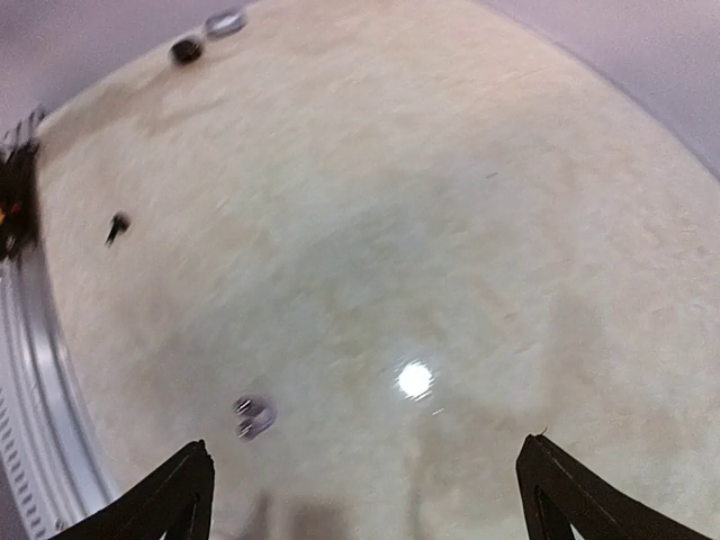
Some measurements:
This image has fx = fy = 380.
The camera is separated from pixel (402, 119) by 14.6 inches.
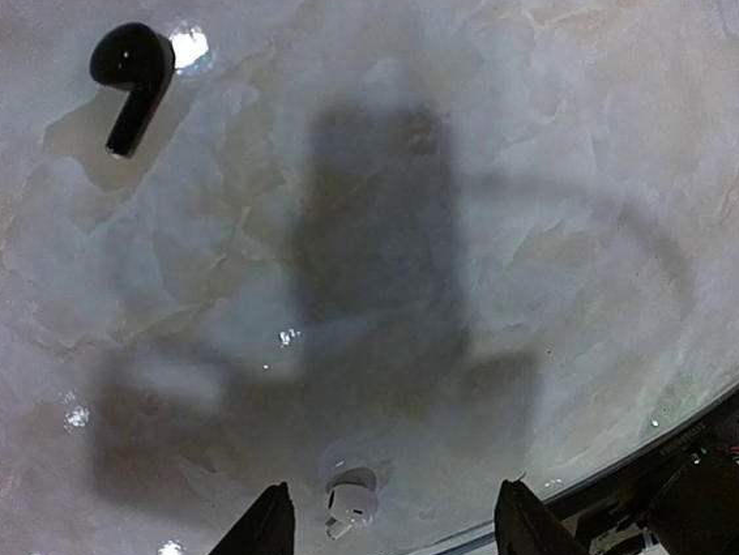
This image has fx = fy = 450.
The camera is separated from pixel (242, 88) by 3.8 inches.
